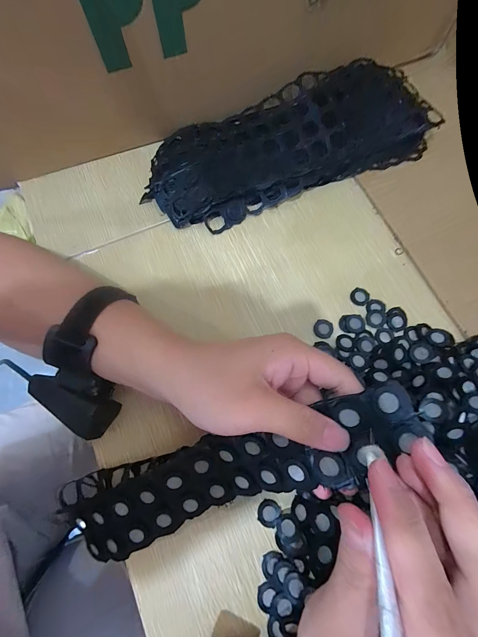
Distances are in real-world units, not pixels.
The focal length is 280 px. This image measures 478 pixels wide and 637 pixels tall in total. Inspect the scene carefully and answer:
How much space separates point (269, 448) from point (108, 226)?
0.895ft

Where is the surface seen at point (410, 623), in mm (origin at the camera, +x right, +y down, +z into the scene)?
(61, 109, 99)

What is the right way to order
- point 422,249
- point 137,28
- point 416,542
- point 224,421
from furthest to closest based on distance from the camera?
point 422,249 → point 137,28 → point 224,421 → point 416,542

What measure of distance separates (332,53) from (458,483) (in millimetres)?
457

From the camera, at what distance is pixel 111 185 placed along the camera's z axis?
1.050 ft

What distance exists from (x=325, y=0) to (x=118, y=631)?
0.71 metres

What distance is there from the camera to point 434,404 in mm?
215

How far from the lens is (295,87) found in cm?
31.4

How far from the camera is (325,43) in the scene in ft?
1.07

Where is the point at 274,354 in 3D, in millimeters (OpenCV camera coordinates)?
(22, 22, 169)

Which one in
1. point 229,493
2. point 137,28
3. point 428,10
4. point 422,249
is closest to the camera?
point 229,493

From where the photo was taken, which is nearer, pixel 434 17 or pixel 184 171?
pixel 184 171

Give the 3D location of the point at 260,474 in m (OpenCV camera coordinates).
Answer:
(0.015, 0.111, 0.196)

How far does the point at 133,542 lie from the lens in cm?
21.2

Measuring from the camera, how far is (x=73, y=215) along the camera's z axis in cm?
30.1

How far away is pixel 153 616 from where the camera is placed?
20.5 cm

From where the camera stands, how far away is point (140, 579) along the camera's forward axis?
0.21m

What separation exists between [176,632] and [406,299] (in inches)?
13.28

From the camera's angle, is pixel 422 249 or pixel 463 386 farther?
pixel 422 249

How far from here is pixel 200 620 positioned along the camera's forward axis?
0.20 metres

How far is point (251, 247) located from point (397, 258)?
0.16 meters

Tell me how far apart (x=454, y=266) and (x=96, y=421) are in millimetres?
374

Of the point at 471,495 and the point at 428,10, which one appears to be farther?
the point at 428,10
